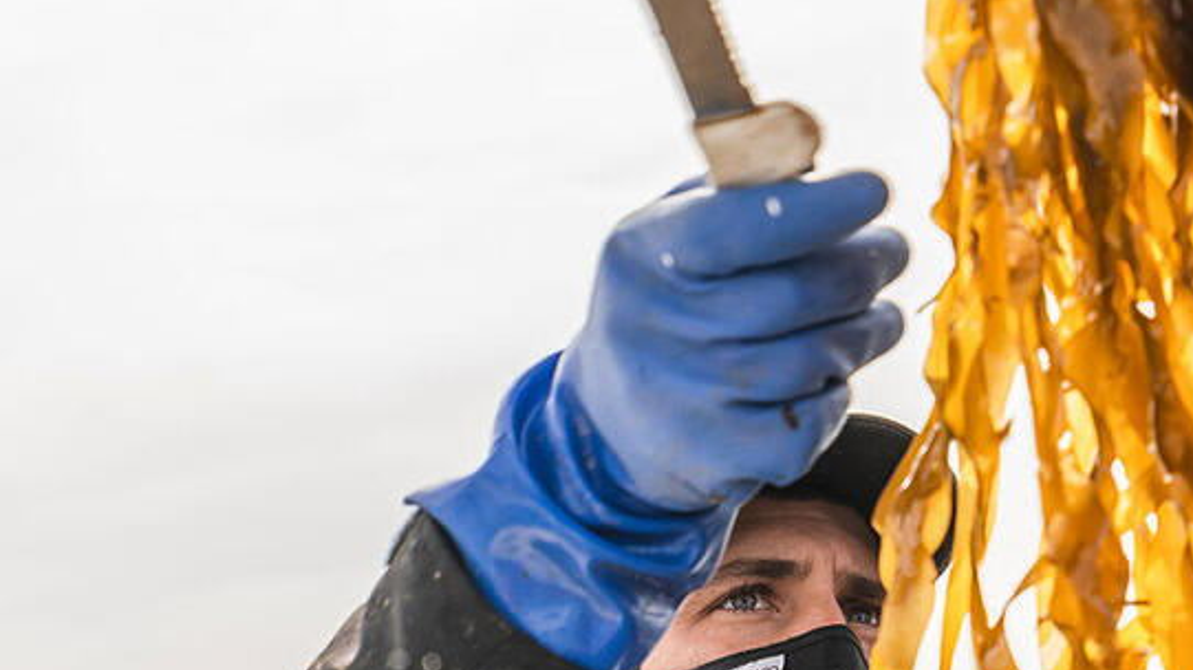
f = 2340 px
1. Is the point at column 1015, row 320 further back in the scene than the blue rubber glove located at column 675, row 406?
no
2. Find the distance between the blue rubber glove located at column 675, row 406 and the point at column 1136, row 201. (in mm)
about 283 mm
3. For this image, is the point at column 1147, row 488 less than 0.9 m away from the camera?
yes
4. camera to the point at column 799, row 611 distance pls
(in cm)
about 138.6 cm
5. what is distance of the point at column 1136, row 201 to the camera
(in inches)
about 25.0 in
